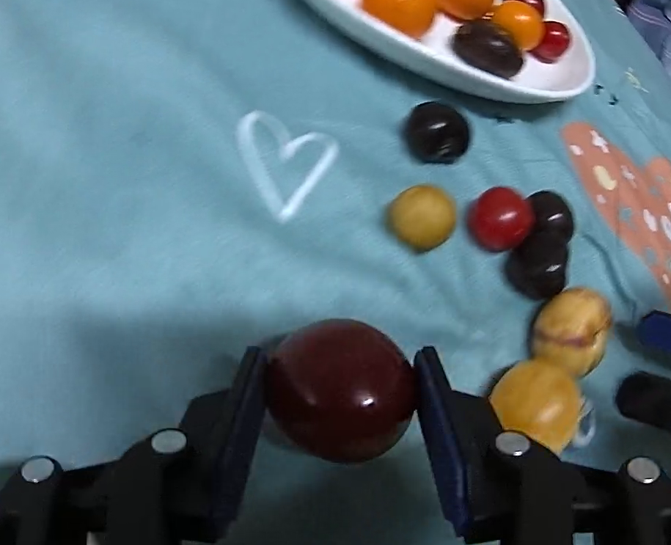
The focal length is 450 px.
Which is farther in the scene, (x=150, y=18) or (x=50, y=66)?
(x=150, y=18)

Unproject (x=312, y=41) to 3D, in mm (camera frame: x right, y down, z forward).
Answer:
(-12, -124, 220)

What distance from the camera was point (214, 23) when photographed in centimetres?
20.5

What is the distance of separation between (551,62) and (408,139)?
17.6cm

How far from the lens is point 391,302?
172 mm

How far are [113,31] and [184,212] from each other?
0.371ft

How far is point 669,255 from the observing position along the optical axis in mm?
247

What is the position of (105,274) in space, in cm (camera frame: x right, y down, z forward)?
(-8.0, 0.2, 14.2)

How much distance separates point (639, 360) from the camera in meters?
0.202

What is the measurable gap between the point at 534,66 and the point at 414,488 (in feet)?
0.941

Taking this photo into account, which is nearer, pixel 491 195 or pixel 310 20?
pixel 491 195

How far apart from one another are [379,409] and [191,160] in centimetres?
12.2

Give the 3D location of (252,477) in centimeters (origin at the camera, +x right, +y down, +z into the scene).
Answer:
(-2.6, 6.5, 13.1)

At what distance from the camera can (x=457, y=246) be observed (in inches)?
7.61

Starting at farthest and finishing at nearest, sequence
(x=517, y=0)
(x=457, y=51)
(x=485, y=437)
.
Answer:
(x=517, y=0)
(x=457, y=51)
(x=485, y=437)

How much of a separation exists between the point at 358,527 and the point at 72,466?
0.094 meters

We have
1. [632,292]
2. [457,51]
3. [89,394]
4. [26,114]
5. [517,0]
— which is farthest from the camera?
[517,0]

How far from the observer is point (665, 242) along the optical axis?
0.825ft

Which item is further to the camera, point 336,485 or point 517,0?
point 517,0

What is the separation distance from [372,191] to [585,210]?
134 millimetres

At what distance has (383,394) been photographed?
10.5 centimetres

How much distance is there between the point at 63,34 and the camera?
0.560ft

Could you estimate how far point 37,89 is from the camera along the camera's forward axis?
15.7 centimetres
